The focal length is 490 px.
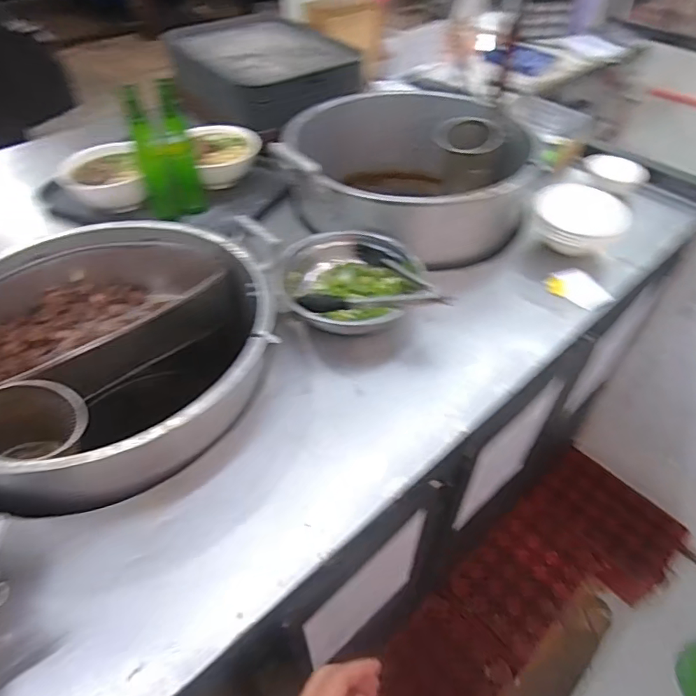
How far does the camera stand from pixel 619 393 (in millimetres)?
1369

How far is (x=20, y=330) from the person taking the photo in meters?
0.814

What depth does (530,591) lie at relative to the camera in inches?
52.94

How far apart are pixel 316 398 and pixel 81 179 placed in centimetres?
65.5

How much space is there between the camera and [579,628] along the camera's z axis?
52.46 inches

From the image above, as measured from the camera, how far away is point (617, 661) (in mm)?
1303

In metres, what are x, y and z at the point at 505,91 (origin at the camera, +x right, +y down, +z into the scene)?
(0.339, -0.553, 1.058)

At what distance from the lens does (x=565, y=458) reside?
153.6 centimetres

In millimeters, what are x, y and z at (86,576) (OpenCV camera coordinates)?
(-267, 234, 513)

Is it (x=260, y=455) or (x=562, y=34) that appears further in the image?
(x=562, y=34)

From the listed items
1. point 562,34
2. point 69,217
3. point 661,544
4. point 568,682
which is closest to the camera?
point 69,217

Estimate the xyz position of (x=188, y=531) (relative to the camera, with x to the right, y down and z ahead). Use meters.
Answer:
(-0.177, 0.204, 0.554)

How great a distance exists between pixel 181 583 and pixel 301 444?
20.0cm

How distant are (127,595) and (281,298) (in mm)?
405

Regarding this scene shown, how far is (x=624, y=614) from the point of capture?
4.470ft

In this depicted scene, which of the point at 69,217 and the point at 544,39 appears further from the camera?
the point at 544,39

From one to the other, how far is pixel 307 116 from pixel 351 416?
2.238ft

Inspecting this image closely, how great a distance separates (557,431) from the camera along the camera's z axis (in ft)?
5.044

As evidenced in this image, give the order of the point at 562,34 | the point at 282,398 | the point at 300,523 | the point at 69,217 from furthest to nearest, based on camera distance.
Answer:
the point at 562,34 → the point at 69,217 → the point at 282,398 → the point at 300,523

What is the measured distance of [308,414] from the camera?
653mm

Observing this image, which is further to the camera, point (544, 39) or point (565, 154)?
point (544, 39)

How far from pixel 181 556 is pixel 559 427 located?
4.249 feet

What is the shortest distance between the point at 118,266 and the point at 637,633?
1580 millimetres
